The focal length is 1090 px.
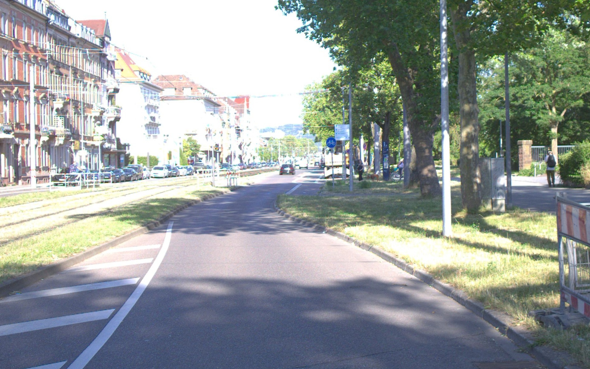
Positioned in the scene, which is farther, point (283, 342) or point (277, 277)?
point (277, 277)

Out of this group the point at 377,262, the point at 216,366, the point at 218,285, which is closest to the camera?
the point at 216,366

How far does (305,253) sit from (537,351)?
1238 centimetres

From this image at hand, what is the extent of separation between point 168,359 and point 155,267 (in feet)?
30.3

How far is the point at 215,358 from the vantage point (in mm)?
8965

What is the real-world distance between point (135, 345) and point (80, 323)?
154 cm

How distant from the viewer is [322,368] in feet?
27.9

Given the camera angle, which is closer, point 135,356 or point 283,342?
point 135,356

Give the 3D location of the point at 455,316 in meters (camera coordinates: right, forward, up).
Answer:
(1.69, 11.49, -1.39)

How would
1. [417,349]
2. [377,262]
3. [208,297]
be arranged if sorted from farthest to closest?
[377,262], [208,297], [417,349]

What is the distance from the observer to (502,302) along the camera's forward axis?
11.3 metres

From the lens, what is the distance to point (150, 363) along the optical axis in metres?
8.80

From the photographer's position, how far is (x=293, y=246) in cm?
2329

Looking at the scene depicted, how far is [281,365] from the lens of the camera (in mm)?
8650

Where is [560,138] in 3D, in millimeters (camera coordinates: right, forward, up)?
(16857, 68989, 2873)

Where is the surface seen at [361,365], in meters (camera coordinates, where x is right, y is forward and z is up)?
(0.52, 8.62, -1.42)

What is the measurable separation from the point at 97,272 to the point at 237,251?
4.82 m

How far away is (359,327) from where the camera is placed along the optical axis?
10.9m

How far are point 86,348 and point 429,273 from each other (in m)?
6.93

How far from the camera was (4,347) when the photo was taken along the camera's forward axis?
9591 mm

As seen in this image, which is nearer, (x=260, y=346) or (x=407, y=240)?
(x=260, y=346)

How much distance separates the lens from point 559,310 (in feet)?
33.9

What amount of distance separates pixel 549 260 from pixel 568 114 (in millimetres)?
61769
